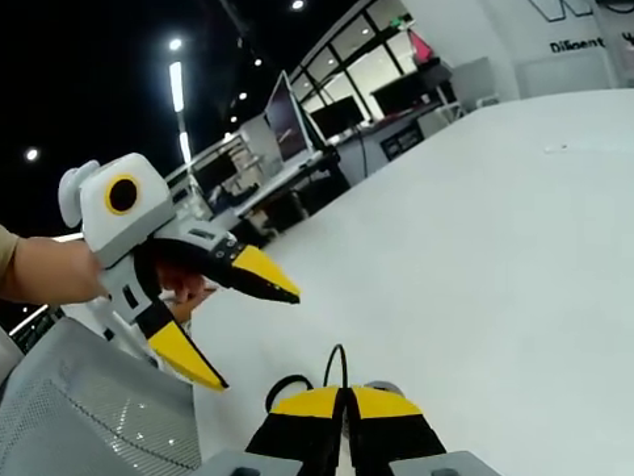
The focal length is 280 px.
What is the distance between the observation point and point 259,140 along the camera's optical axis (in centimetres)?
425.0

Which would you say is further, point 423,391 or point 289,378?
point 289,378

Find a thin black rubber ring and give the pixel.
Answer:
[339, 363]

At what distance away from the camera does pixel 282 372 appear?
22.8cm

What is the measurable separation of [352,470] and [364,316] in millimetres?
140

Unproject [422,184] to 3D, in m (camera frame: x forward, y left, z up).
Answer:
(0.443, -0.177, 0.092)

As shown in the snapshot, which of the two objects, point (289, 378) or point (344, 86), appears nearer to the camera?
point (289, 378)

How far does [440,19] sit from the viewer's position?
1608 millimetres

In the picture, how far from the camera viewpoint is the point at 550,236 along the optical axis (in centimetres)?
17.8

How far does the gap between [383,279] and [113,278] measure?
9.58 inches

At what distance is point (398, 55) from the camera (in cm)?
262.2

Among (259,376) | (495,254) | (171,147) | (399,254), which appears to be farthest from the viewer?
(171,147)

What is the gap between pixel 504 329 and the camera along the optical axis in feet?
0.467

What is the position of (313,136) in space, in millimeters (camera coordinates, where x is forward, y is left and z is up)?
(652, 13, 250)

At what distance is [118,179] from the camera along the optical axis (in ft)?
0.513

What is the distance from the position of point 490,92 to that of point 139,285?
242.0 centimetres

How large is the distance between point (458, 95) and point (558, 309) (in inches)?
95.63

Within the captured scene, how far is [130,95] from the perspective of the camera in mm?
2186
